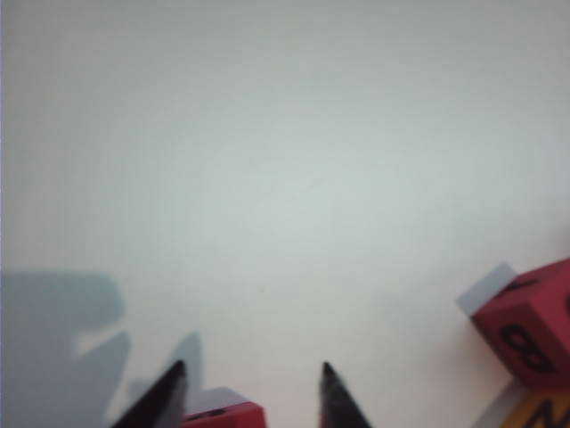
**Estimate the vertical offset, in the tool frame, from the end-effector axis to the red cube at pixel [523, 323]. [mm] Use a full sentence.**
In the gripper frame, the vertical correction needed to align with the red cube at pixel [523, 323] is 79 mm down.

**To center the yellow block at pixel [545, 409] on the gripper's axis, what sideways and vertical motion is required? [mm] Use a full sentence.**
To line the gripper up with the yellow block at pixel [545, 409] in its own frame, it should move 144 mm right and 116 mm down.

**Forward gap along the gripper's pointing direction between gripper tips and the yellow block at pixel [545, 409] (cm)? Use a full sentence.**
Ignoring sideways offset, the yellow block at pixel [545, 409] is ahead of the fingertips along the gripper's pointing direction by 8 cm.

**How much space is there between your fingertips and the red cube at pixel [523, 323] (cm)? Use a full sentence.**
The distance from the fingertips to the red cube at pixel [523, 323] is 19 cm.

